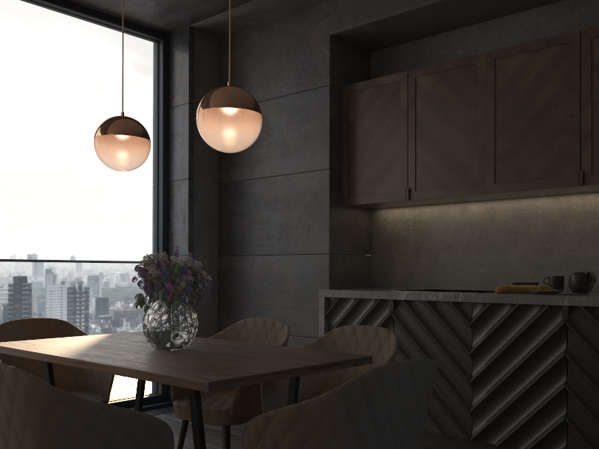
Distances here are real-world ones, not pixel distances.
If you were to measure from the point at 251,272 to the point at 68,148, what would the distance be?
1.62 m

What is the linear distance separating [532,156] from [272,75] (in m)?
2.16

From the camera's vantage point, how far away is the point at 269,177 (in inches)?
199

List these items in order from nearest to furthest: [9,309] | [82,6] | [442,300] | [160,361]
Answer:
1. [160,361]
2. [442,300]
3. [9,309]
4. [82,6]

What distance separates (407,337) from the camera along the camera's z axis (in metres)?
4.02

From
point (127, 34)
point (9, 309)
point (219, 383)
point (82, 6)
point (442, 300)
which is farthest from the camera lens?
point (127, 34)

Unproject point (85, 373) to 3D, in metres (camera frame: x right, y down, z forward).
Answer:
(-1.10, 0.77, 3.35)

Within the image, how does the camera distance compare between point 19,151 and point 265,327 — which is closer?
point 265,327

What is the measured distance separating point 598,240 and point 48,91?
3.78 metres

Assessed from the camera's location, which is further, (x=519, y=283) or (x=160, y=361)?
(x=519, y=283)

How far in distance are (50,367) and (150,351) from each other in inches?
20.1

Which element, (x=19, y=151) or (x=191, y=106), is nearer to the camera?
(x=19, y=151)

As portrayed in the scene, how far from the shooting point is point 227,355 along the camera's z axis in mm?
2373

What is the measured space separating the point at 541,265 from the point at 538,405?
38.5 inches

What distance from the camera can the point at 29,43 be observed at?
4.62m

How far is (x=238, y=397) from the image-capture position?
2.88 m

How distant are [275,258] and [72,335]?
1.85 meters

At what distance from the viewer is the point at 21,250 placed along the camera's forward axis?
14.7 ft

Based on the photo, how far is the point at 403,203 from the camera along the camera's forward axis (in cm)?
453

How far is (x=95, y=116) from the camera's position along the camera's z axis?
16.2 feet

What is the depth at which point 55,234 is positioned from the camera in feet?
15.3

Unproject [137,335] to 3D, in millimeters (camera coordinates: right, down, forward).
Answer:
(-775, 533, 3123)

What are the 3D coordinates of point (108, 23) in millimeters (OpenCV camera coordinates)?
(-1434, -1505, 5054)
